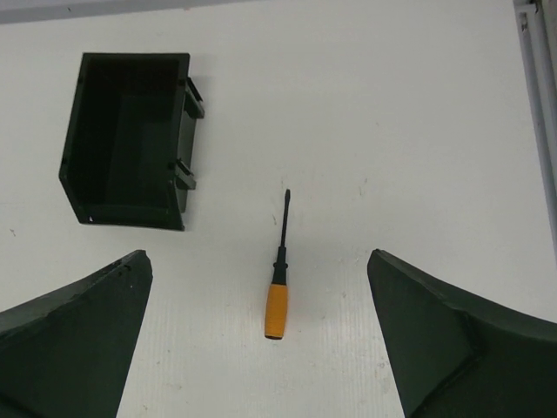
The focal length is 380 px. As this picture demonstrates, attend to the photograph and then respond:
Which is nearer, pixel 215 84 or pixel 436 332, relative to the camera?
pixel 436 332

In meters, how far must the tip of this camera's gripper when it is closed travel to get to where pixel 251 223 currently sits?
0.27

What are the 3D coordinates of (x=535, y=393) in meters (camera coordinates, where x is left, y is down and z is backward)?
(-0.041, 0.030, -0.062)

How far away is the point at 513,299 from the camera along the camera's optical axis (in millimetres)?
390

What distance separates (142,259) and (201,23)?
16.98 inches

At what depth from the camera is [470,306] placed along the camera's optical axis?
3.51 inches

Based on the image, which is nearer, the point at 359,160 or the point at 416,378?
the point at 416,378

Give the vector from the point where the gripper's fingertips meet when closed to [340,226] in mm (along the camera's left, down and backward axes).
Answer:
(-75, 1, -265)

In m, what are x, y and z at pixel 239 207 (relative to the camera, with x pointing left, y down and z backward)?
(0.045, -0.002, -0.424)

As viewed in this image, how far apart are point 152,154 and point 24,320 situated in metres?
0.39

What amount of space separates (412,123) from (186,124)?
255mm

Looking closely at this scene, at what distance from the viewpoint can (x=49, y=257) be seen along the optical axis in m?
0.43

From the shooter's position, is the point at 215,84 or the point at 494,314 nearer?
the point at 494,314

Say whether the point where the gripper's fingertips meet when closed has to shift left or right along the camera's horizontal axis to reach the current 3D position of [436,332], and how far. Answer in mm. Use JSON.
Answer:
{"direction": "right", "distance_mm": 47}

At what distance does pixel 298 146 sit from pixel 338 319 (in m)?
0.20

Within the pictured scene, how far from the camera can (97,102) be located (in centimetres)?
40.9

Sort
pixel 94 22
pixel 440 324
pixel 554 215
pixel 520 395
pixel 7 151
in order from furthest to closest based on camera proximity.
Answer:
pixel 94 22 → pixel 7 151 → pixel 554 215 → pixel 440 324 → pixel 520 395

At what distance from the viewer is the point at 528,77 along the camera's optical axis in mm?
445

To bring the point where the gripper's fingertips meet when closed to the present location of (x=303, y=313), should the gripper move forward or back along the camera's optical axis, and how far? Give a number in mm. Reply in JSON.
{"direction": "forward", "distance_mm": 248}

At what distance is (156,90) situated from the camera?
0.44 m

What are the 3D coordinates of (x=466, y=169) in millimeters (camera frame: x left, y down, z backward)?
(-206, -44, -420)

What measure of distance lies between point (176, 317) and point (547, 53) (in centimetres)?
53.8

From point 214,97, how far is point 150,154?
104 mm

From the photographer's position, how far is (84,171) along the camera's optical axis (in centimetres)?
39.3

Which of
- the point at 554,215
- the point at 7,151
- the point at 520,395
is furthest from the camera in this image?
the point at 7,151

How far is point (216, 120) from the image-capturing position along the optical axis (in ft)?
1.47

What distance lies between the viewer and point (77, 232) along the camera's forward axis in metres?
0.43
